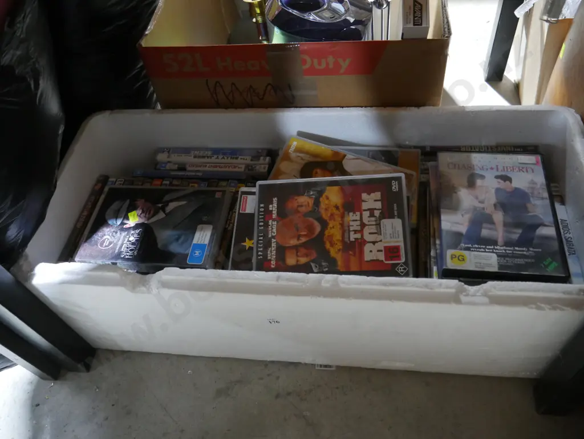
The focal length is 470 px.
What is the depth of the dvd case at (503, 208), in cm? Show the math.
Opposite edges: (438, 217), (557, 217)
Actual size ≈ 15.2 cm
Apparent size = 557 - 438 = 119 px
Depth = focal length × actual size / apparent size = 470 × 15.2 / 119 = 60.0 cm
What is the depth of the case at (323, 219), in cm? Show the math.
Opposite edges: (254, 225), (408, 225)
Actual size ≈ 19.1 cm
Apparent size = 408 - 254 = 154 px
Depth = focal length × actual size / apparent size = 470 × 19.1 / 154 = 58.3 cm
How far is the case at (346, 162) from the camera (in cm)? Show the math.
Opposite edges: (282, 148), (418, 194)
Actual size ≈ 19.4 cm
Apparent size = √((418 - 282)² + (194 - 148)²) = 144 px
Depth = focal length × actual size / apparent size = 470 × 19.4 / 144 = 63.3 cm
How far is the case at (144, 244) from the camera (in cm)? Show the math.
Opposite edges: (85, 231), (221, 235)
Actual size ≈ 19.6 cm
Apparent size = √((221 - 85)² + (235 - 231)²) = 136 px
Depth = focal length × actual size / apparent size = 470 × 19.6 / 136 = 67.7 cm
